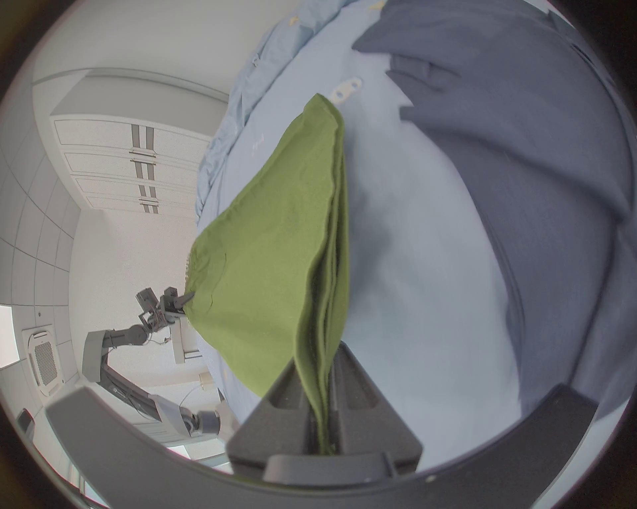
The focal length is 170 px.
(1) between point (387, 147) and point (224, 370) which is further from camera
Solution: point (224, 370)
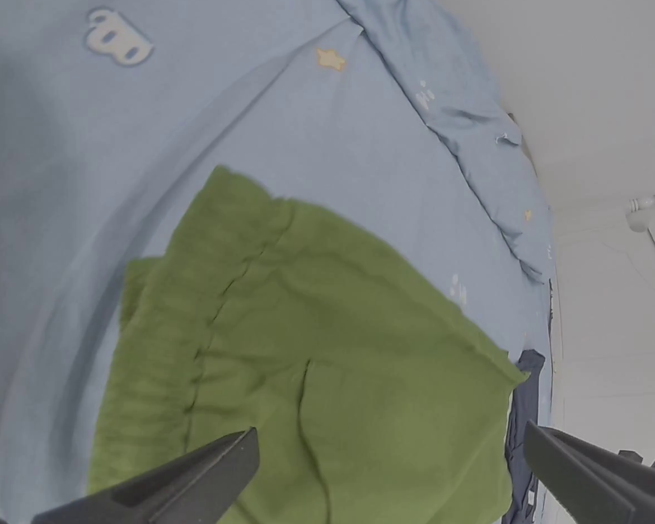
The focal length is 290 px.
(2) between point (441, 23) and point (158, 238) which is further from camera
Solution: point (441, 23)
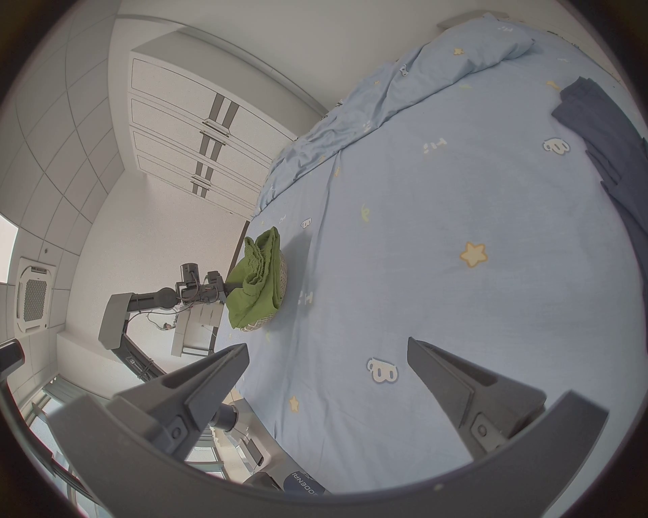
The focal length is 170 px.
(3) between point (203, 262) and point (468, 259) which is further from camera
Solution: point (203, 262)
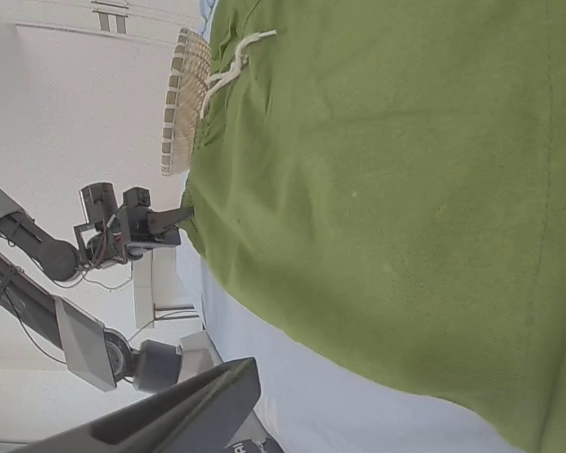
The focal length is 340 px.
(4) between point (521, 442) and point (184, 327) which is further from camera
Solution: point (184, 327)
